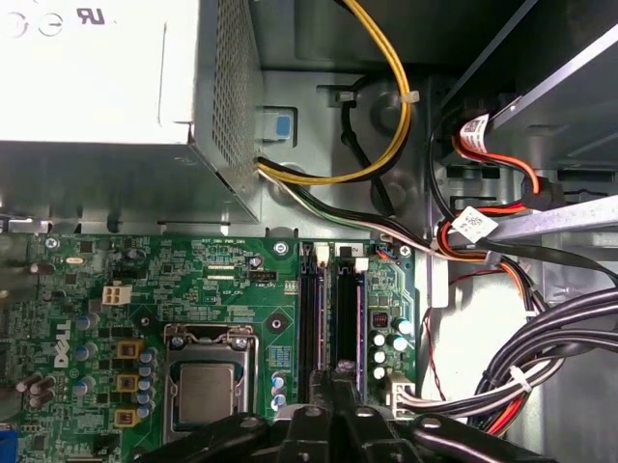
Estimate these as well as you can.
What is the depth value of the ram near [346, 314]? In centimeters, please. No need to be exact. Approximately 21 centimeters
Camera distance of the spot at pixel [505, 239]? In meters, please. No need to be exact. Approximately 0.15 meters
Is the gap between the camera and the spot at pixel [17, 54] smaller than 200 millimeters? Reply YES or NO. YES
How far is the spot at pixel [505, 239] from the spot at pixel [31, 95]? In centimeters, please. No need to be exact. Approximately 16 centimeters
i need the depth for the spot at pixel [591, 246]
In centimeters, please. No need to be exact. Approximately 18 centimeters
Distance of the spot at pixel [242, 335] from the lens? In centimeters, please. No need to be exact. Approximately 22 centimeters
